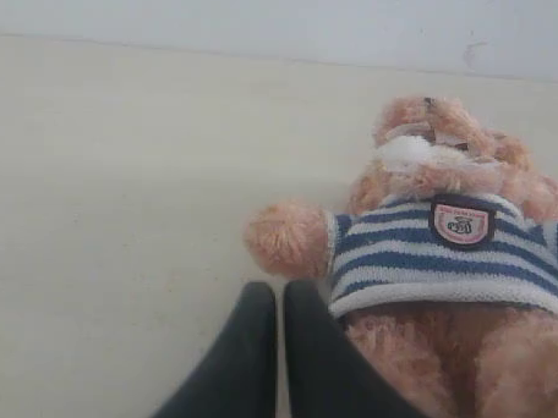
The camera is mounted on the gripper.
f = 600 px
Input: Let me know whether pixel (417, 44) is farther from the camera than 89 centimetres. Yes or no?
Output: no
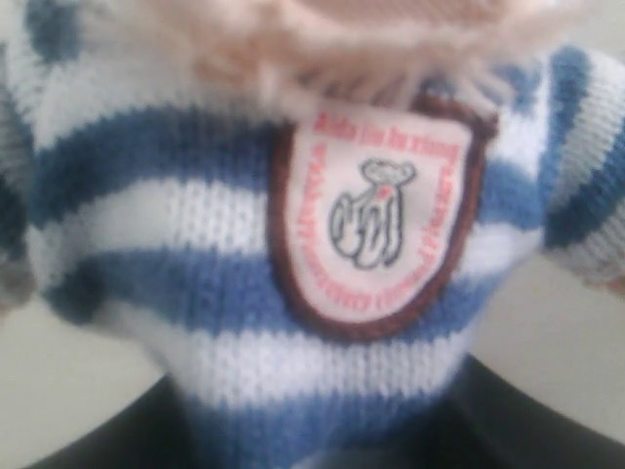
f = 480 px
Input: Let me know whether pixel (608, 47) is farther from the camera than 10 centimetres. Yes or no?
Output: yes
